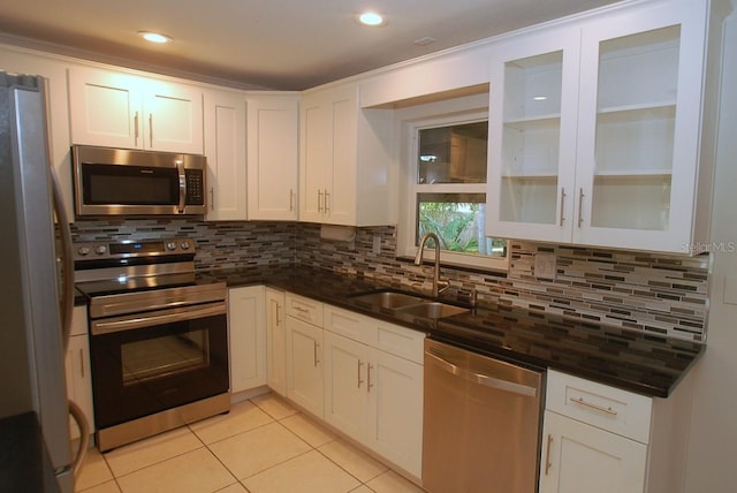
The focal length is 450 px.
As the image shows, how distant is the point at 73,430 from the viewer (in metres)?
2.50

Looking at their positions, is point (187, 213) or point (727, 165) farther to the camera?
point (187, 213)

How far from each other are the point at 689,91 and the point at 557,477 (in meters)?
1.44

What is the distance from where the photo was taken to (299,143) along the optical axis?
322 cm

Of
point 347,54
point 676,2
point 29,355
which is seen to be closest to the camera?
point 29,355

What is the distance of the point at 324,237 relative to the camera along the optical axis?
3.46m

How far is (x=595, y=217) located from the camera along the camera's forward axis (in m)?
1.87

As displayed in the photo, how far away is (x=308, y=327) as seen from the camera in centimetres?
279

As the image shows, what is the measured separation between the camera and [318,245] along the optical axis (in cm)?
370

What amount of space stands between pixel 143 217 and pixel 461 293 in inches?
78.2

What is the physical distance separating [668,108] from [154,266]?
2977 mm

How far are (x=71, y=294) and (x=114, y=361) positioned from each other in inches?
58.4

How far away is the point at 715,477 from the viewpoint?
6.11 ft

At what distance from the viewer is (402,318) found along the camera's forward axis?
220 cm

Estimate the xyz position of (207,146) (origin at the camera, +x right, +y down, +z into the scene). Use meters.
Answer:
(-1.07, -0.67, 3.03)

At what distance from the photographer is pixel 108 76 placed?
2.62 metres

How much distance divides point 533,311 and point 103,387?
234 centimetres

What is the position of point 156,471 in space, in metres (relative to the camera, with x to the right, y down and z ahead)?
(-1.12, 1.18, 2.38)

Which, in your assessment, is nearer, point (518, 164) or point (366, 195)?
point (518, 164)

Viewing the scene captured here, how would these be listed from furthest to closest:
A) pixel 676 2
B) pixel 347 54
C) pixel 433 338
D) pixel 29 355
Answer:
pixel 347 54, pixel 433 338, pixel 676 2, pixel 29 355

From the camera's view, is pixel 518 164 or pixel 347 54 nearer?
pixel 518 164

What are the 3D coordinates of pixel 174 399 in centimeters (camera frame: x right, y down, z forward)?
(-118, 93, 276)

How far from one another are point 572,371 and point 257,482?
1.66 metres
